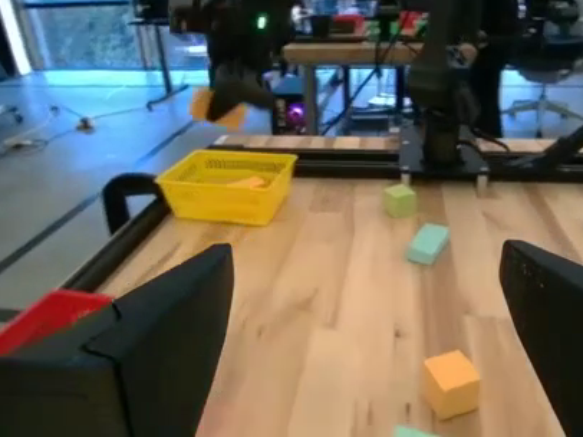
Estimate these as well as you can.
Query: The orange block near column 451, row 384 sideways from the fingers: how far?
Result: 7.6 cm right
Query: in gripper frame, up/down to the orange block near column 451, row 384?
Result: 17.9 cm down
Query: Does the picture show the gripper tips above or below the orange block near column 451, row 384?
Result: above
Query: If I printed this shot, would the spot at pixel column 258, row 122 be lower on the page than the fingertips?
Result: no
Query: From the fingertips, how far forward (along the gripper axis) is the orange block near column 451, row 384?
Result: approx. 15.1 cm
